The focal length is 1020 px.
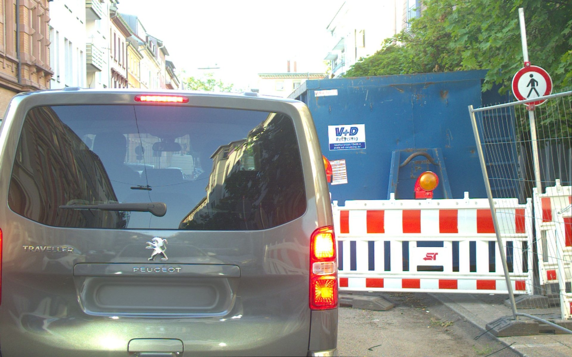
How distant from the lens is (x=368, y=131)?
12.3m

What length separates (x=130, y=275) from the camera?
4.75m

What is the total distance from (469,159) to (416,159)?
2.18 feet

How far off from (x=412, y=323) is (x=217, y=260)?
580cm

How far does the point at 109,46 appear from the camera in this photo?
56339mm

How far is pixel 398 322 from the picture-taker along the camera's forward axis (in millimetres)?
10295

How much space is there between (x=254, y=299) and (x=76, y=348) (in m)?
0.86

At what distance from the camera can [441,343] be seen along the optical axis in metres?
8.99

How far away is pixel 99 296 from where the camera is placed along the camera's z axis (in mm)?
4806

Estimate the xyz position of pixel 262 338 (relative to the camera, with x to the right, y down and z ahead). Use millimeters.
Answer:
(-104, 768, 4818)

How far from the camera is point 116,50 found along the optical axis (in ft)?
196

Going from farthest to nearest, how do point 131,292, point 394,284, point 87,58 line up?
point 87,58
point 394,284
point 131,292

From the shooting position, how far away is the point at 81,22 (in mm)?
45606

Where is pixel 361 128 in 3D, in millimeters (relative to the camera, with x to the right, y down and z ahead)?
(936, -562, 12356)

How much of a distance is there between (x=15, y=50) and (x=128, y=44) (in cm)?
3495

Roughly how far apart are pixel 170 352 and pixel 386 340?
4.58 metres

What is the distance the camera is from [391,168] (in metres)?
12.4

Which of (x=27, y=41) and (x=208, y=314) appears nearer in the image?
(x=208, y=314)

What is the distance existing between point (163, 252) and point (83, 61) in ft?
140

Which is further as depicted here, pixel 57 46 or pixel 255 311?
pixel 57 46

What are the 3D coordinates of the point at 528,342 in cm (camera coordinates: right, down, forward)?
(206, 140, 858)

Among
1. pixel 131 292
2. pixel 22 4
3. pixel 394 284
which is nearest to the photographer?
pixel 131 292
